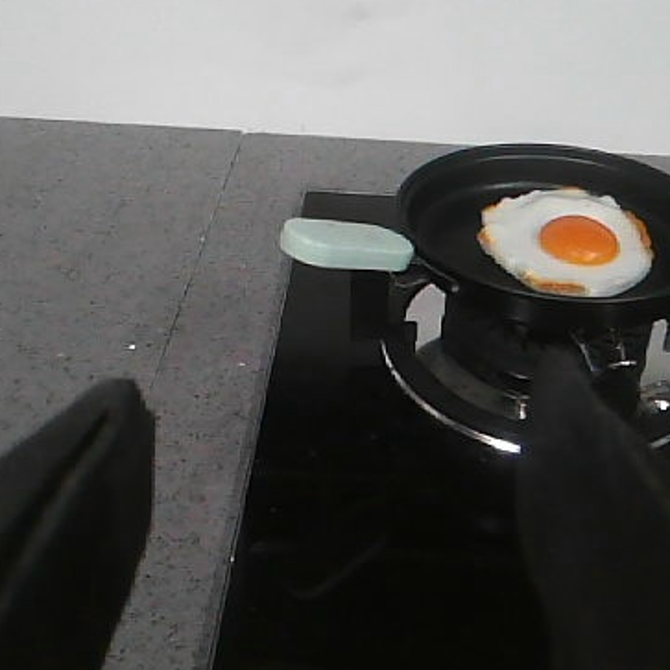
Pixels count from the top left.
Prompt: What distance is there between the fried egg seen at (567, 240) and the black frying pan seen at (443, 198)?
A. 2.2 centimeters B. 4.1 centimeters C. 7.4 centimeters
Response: C.

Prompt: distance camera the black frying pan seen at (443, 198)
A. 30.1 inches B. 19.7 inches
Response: B.

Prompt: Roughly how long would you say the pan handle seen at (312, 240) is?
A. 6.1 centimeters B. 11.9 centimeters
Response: A.

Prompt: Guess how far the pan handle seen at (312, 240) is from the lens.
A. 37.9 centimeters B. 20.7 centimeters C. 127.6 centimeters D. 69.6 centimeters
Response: A.

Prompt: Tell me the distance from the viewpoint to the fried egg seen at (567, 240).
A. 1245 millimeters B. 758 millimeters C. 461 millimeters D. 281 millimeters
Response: C.

